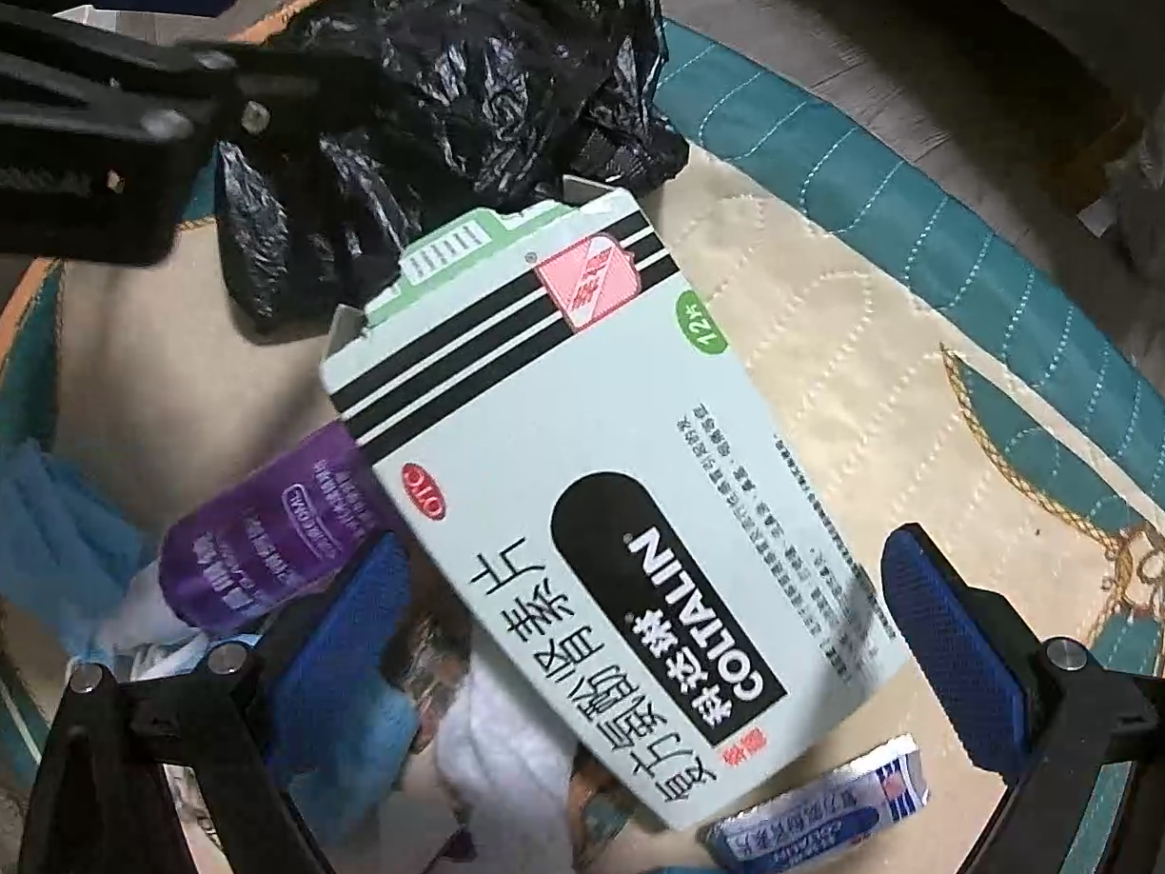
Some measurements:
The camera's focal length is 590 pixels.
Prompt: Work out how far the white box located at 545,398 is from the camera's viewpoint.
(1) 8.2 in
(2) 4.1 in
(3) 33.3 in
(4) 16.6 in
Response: 2

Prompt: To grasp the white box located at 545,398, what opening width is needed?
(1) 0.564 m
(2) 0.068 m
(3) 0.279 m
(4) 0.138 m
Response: 2

